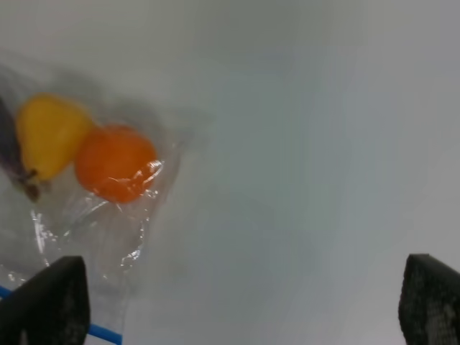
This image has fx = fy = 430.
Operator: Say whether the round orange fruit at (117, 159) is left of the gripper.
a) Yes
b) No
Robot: a
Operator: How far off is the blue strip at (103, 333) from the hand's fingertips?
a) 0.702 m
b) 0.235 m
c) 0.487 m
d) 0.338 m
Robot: d
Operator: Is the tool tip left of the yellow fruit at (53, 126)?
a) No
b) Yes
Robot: a
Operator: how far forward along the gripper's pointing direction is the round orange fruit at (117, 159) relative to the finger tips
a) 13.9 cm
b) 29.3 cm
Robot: b
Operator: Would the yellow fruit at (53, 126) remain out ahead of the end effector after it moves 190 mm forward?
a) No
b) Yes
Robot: b
